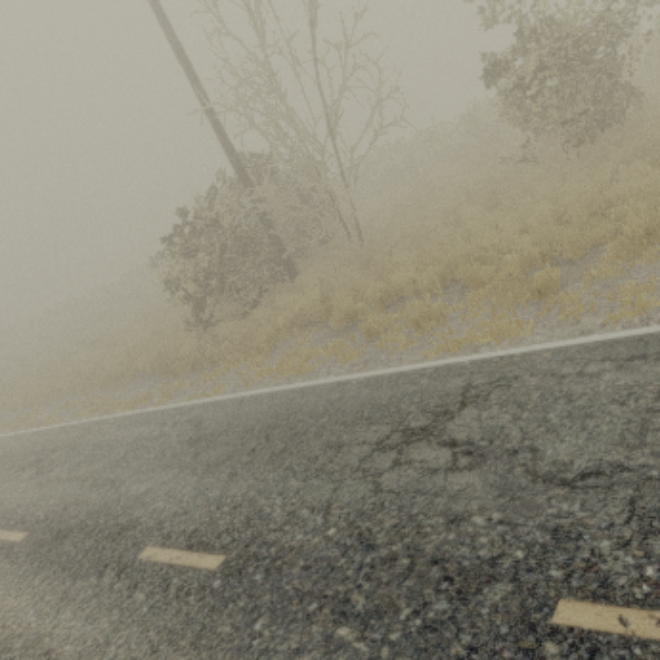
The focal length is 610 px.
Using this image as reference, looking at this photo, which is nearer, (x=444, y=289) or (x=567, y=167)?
(x=444, y=289)

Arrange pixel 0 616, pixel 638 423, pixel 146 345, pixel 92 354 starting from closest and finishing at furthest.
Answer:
pixel 638 423 < pixel 0 616 < pixel 146 345 < pixel 92 354

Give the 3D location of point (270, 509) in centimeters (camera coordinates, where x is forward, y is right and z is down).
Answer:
(632, -61, 191)

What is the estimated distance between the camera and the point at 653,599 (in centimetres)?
314

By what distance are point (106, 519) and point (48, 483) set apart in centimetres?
358

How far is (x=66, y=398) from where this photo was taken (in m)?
19.7

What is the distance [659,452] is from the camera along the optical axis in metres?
4.20

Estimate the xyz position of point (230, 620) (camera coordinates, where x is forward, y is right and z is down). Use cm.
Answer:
(496, -82, 244)

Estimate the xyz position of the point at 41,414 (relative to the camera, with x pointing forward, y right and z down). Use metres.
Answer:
(19.11, -8.55, 2.65)

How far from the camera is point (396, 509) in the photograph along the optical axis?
5.19m

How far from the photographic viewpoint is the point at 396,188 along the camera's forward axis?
2298cm

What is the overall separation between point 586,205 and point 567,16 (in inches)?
172

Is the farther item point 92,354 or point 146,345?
point 92,354

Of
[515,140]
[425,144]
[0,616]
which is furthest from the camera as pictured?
[425,144]

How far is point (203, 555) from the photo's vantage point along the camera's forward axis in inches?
242

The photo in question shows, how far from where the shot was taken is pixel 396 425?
669 centimetres

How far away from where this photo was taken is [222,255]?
16.2 m

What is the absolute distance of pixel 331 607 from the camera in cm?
446

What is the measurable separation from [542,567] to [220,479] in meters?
4.80

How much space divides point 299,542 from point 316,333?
724cm

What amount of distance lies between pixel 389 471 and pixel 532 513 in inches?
71.1

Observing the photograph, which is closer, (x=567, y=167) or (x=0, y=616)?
(x=0, y=616)
